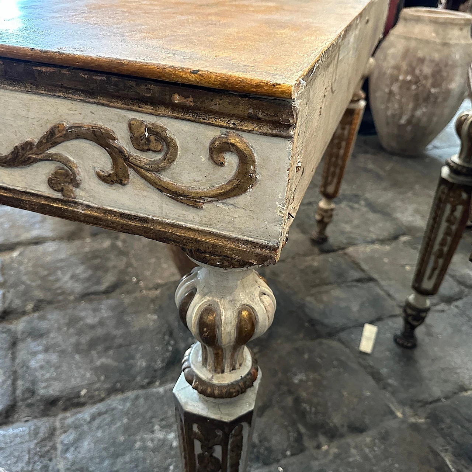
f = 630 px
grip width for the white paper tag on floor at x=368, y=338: 0.04 m
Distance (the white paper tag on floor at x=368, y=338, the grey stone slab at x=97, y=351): 0.65 m
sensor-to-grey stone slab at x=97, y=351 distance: 1.46 m
